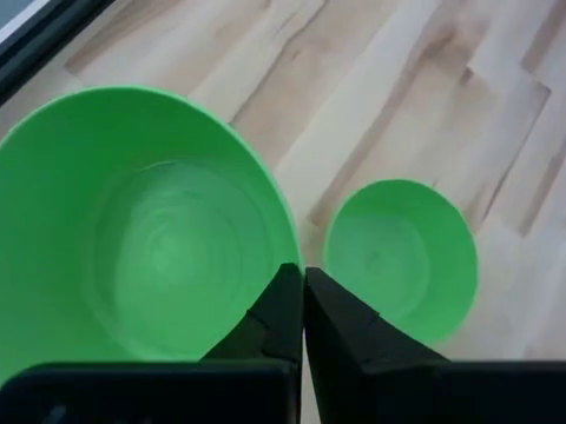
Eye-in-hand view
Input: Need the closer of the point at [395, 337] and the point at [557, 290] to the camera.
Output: point at [395, 337]
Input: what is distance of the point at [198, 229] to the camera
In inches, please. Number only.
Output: 6.1
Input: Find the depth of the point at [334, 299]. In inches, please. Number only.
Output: 3.3
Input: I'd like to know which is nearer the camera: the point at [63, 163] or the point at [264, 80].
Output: point at [63, 163]
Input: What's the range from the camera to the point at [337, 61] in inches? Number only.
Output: 13.5
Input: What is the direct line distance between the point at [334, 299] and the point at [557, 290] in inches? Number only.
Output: 14.1
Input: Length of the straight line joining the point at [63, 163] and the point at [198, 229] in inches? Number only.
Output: 2.2
